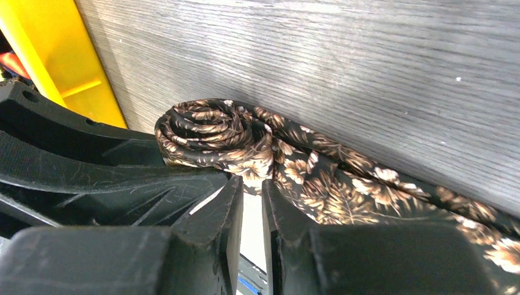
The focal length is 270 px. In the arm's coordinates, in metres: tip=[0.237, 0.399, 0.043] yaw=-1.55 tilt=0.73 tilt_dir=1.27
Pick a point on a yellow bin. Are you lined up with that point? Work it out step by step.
Yellow bin: at (42, 27)
Spot straight below the gripper: (254, 180)
Gap right in the image ≈ -0.219 m
Gap up in the image ≈ 0.053 m
Image right, in the arm's axes = (cos(yaw), sin(yaw)) = (cos(-1.55), sin(-1.55)) = (0.021, -1.000)
Image up, in the arm's axes = (-sin(yaw), cos(yaw)) = (1.000, 0.021)
Move = gap right · image right + gap up · image up = -0.219 · (0.021, -1.000) + 0.053 · (1.000, 0.021) = (0.048, 0.220) m
New position = tip + move = (0.237, 0.399) + (0.048, 0.220) = (0.285, 0.619) m
Length of the move = √(0.048² + 0.220²) = 0.225 m
Lined up (within 0.02 m)? 0.225 ≥ 0.02, so no
